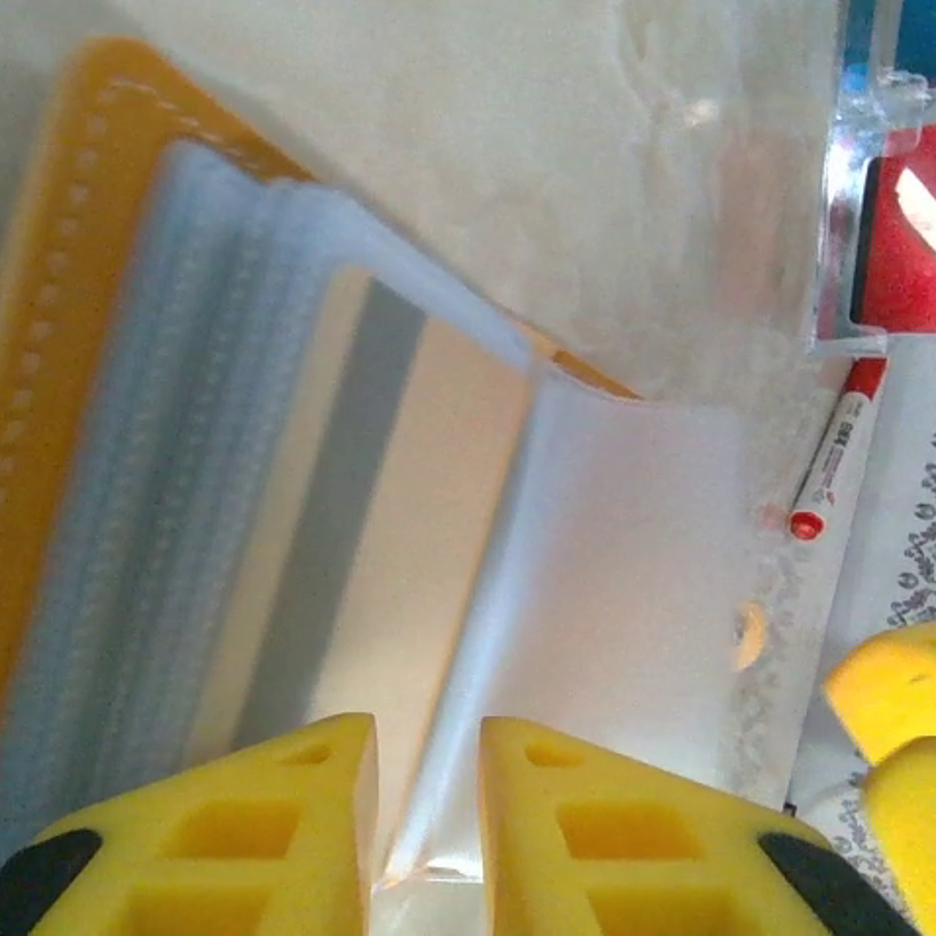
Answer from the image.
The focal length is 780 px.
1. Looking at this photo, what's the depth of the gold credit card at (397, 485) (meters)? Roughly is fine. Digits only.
0.10
